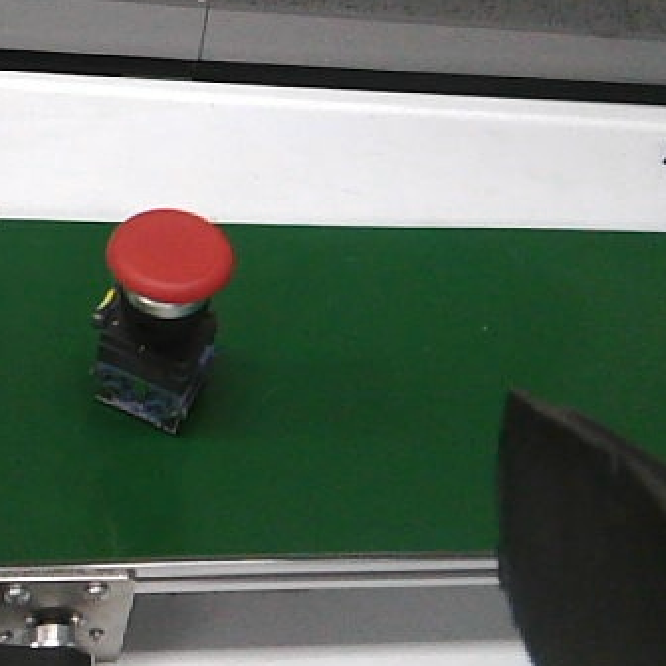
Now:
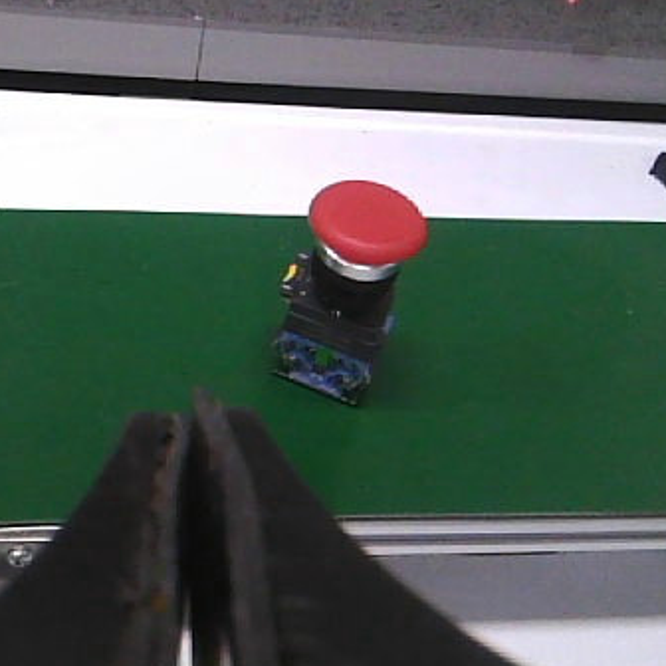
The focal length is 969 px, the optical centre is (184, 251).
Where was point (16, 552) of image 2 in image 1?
[14, 590]
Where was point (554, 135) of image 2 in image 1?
[567, 120]
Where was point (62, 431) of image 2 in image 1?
[58, 464]
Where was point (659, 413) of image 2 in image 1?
[664, 443]
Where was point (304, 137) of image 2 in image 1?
[310, 123]
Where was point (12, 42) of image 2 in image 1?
[10, 22]
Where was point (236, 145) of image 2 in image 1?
[240, 132]
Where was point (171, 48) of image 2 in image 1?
[174, 29]
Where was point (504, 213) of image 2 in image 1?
[513, 206]
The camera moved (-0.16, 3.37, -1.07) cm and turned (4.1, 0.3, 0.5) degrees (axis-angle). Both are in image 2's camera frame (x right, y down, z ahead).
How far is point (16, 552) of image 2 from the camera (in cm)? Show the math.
Same point in image 1: (14, 590)
Lens distortion: small
Without the rotation = (14, 590) rotated by (-4.1, -0.3, -0.5) degrees = (7, 672)
Shift in y = 672 - 552 = 120 px
Pixels from centre = 672 - 251 = 421 px
Depth = (focal length * move down - pixels from centre * move ahead) / shift = (969 * 3.37 - 421 * (-1.07)) / 120 = (3265.53 - (-450.47)) / 120 = 3716 / 120 = 31.0 cm
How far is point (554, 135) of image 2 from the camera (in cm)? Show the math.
Same point in image 1: (567, 120)
Lens distortion: small
Without the rotation = (567, 120) rotated by (-4.1, -0.3, -0.5) degrees = (558, 187)
Shift in y = 187 - 135 = 52 px
Pixels from centre = 187 - 251 = -64 px
Depth = (focal length * move down - pixels from centre * move ahead) / shift = (969 * 3.37 - (-64) * (-1.07)) / 52 = (3265.53 - 68.48) / 52 = 3197.05 / 52 = 61.5 cm
